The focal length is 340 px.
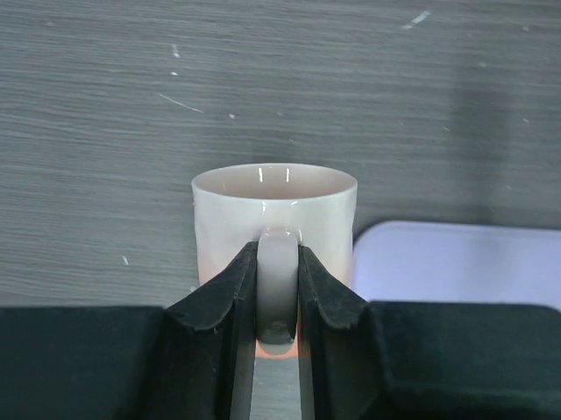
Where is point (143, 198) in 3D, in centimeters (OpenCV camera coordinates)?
(-10.5, -1.0, 26.2)

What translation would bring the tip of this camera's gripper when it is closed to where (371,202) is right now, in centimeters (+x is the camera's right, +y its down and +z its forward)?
(7.1, -2.4, 11.1)

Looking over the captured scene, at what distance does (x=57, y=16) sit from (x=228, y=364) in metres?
0.31

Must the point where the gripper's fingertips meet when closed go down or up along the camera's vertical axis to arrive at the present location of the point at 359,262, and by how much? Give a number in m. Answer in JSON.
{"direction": "down", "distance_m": 0.022}

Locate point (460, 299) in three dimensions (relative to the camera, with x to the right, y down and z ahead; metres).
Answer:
(0.137, 0.067, 0.259)

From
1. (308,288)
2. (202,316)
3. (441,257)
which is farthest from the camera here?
(441,257)

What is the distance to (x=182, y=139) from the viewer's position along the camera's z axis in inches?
10.32

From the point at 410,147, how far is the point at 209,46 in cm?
17.2

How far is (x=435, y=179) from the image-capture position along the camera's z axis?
0.854 feet

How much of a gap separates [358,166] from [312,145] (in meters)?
0.04

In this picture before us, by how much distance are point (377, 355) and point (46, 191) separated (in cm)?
29.8

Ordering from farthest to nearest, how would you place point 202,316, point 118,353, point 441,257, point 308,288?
1. point 441,257
2. point 308,288
3. point 202,316
4. point 118,353

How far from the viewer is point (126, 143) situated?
0.861ft

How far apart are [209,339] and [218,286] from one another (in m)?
0.05

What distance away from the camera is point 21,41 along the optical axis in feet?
0.86

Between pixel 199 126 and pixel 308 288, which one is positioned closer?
pixel 308 288

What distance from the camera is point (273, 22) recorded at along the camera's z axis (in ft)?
0.86

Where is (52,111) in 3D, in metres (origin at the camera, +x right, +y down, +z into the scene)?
(-0.177, -0.077, 0.263)

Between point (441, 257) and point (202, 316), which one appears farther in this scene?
point (441, 257)

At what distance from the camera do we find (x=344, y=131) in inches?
10.27

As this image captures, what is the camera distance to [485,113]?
26.0 centimetres

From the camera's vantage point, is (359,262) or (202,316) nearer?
(202,316)

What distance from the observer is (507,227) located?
257mm

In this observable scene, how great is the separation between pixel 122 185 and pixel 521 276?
312 mm

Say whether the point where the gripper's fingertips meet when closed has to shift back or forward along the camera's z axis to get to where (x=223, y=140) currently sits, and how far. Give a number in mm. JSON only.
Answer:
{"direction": "forward", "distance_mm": 112}

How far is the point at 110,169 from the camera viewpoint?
26.3 cm

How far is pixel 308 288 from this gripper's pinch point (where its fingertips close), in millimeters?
56
